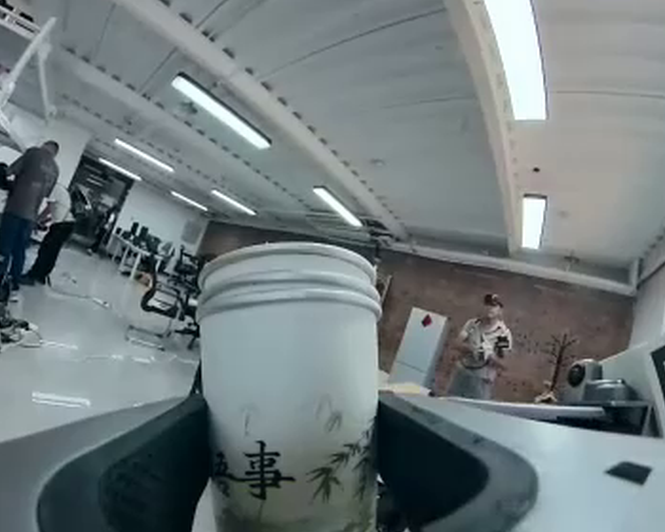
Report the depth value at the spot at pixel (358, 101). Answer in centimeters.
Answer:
The spot at pixel (358, 101) sits about 230 cm away.
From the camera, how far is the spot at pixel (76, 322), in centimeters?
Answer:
That's 209 cm.
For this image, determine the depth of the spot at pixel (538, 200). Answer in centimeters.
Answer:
That's 218 cm.
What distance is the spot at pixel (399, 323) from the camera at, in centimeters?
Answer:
Depth: 467 cm.
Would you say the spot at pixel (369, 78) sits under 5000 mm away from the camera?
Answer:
Yes
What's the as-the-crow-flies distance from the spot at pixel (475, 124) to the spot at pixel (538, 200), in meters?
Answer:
Straight line: 0.82 m.
